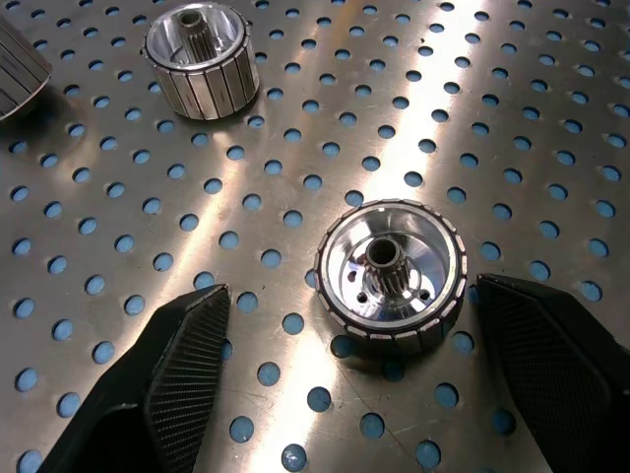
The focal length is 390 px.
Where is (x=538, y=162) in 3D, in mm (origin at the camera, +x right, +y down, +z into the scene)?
(74, -25, 127)

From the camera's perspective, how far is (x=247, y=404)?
99 millimetres

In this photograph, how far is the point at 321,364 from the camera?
102 mm

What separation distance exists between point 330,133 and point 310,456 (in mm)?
99

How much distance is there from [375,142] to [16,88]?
124mm

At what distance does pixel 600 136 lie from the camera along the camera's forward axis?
0.430 ft

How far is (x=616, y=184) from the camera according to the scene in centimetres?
12.3

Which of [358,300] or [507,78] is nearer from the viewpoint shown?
[358,300]

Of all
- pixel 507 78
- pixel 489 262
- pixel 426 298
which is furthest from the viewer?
pixel 507 78

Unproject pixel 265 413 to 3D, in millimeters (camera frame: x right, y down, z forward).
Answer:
(-13, 44, 98)

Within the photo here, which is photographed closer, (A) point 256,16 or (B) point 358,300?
(B) point 358,300

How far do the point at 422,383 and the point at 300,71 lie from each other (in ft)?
0.39

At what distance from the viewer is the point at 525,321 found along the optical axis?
0.08 metres

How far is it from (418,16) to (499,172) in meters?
0.08

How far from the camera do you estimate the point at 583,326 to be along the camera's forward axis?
0.07 m

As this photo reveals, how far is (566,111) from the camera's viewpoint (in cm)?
13.6

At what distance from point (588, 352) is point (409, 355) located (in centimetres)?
4.3

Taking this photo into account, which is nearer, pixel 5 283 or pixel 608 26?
pixel 5 283

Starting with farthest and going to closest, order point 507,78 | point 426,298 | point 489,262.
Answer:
point 507,78, point 489,262, point 426,298

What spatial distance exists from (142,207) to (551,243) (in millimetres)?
128

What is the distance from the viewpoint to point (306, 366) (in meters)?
0.10

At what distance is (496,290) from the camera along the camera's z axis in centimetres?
9.3

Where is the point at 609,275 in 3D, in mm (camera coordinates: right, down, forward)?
(85, 10, 110)
